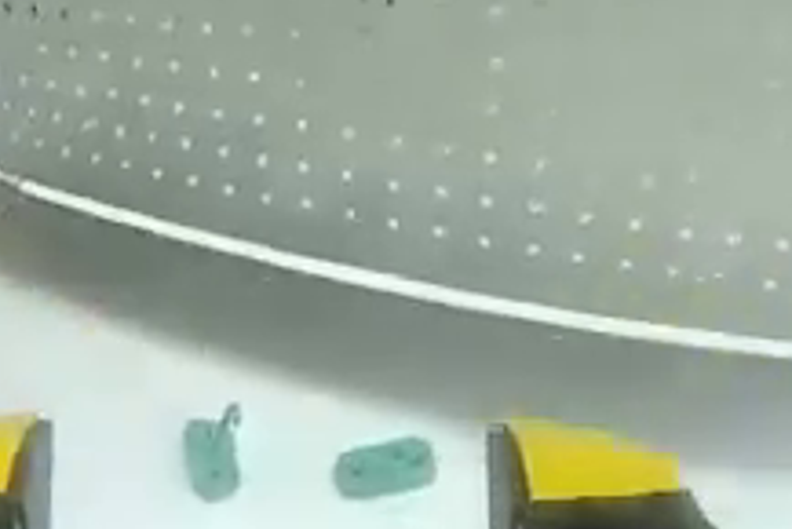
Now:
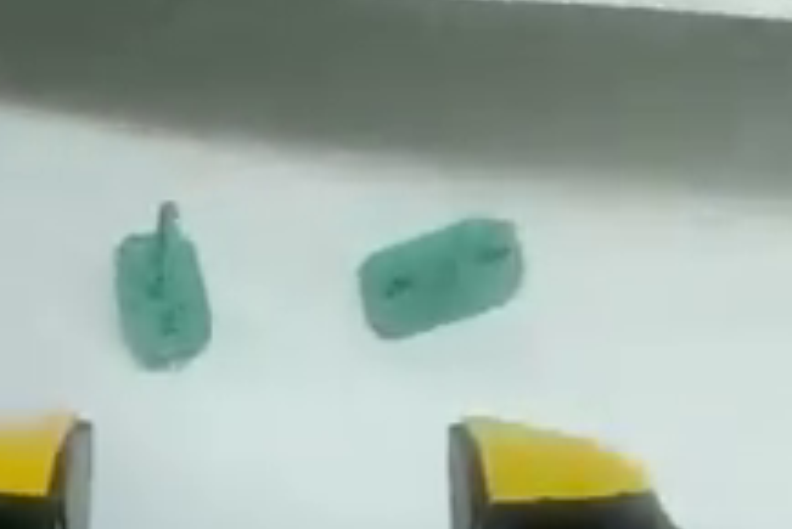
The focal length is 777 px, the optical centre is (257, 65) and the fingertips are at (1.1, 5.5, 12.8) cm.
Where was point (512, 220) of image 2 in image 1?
[438, 440]
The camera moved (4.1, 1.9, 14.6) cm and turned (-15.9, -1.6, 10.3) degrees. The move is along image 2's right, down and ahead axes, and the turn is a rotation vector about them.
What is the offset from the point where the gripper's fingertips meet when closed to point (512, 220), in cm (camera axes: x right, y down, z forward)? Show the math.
Same point in image 1: (438, 440)
Lens distortion: too large to triangulate
Depth ~ 21.2 cm
Right of the camera ~ 7.3 cm
Down from the camera ~ 4.5 cm
Offset = (right, down, depth) - fingertips = (7.3, 4.5, 21.2) - (1.1, 5.5, 12.8) = (6.2, -1.0, 8.4) cm
Between the fingers? no
